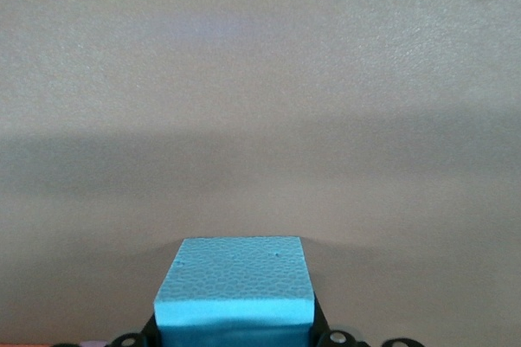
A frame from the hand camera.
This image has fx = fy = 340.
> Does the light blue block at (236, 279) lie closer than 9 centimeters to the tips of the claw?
yes
